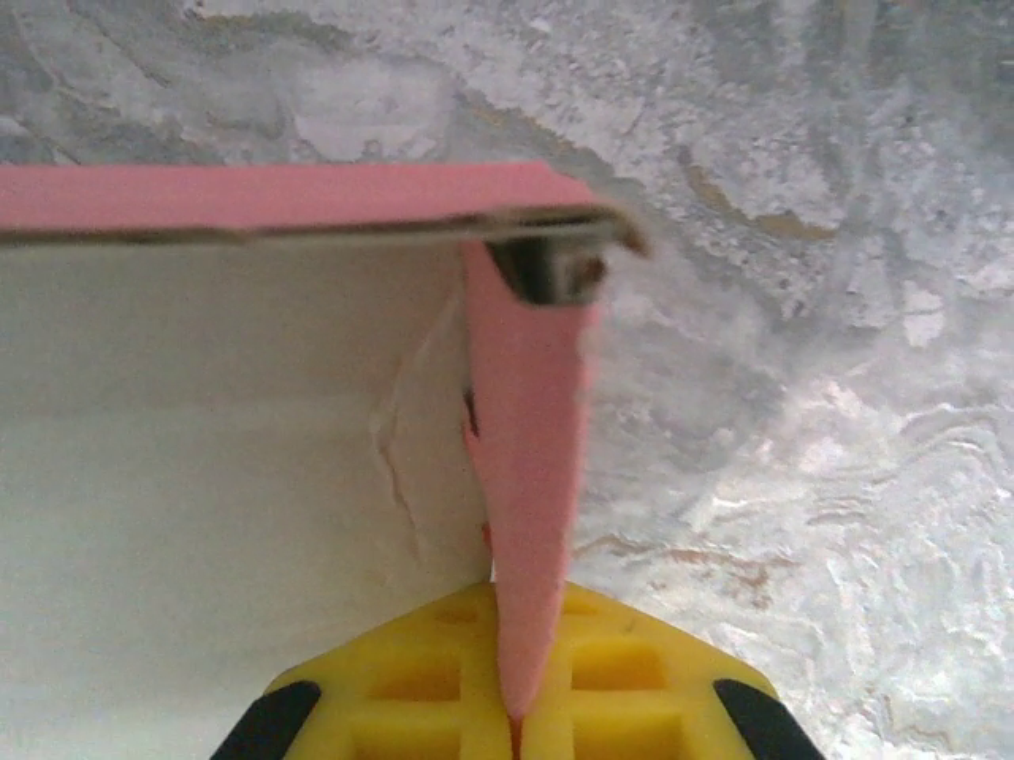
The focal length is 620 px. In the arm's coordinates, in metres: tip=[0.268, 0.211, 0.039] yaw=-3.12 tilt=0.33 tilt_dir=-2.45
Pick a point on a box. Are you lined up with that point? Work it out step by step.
Box: at (244, 352)
Where the gripper would land: (483, 543)
Gap right in the picture ≈ -0.036 m
Gap up in the picture ≈ 0.039 m
Picture right, in the arm's axes = (cos(yaw), sin(yaw)) = (cos(-3.12), sin(-3.12)) = (-1.000, -0.022)
Picture up, in the arm's axes = (-sin(yaw), cos(yaw)) = (0.022, -1.000)
Move = gap right · picture right + gap up · picture up = -0.036 · (-1.000, -0.022) + 0.039 · (0.022, -1.000) = (0.037, -0.038) m
Goal = tip + move = (0.268, 0.211) + (0.037, -0.038) = (0.305, 0.173) m
Distance to move = √(0.037² + (-0.038)²) = 0.053 m
Lined up (within 0.02 m)? 0.053 ≥ 0.02, so no
